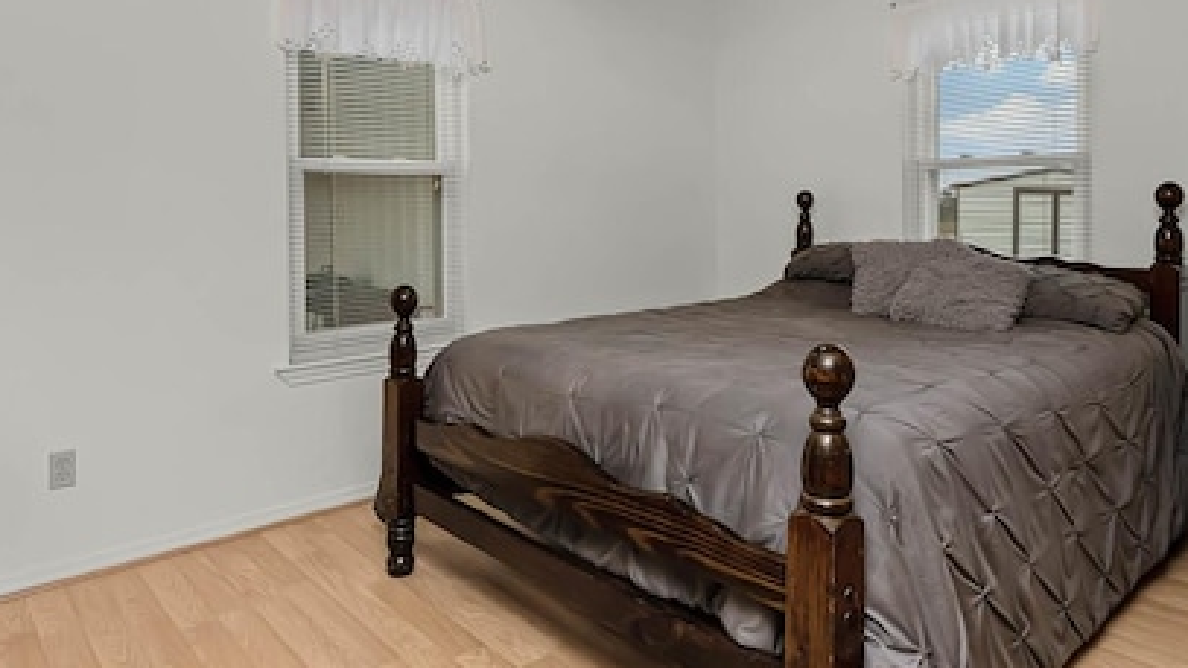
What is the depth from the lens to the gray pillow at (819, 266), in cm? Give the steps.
Edge pixels: (785, 266), (854, 269)
True size across the view ≈ 29.8 cm
Apparent size = √((854 − 785)² + (269 − 266)²) = 69 px
Focal length ≈ 870 px
Distance = focal length × true size / apparent size = 870 × 29.8 / 69 = 375.7 cm
